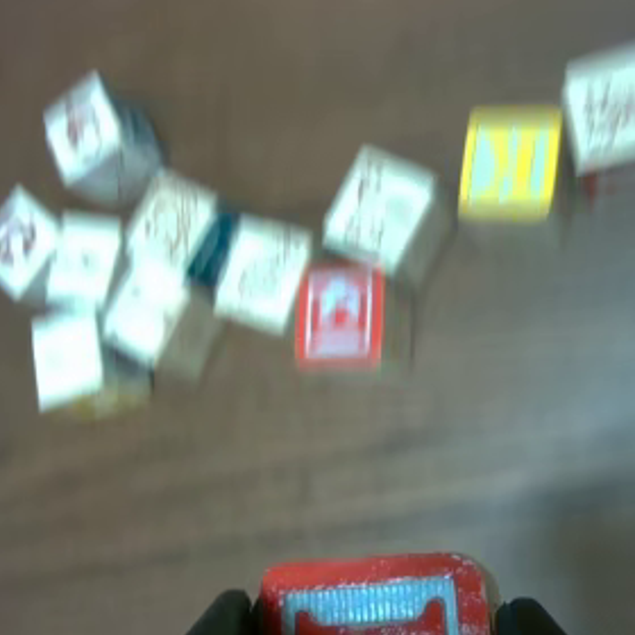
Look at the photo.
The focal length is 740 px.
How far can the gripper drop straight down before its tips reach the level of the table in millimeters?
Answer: 146
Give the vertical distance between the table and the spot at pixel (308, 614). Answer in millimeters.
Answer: 160
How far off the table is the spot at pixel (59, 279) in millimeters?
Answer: 30
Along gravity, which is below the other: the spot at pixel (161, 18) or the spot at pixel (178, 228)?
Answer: spot at pixel (161, 18)
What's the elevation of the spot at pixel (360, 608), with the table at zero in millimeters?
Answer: 159
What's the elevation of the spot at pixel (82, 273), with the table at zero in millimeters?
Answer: 30
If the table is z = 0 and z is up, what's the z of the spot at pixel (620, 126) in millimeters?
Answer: 29
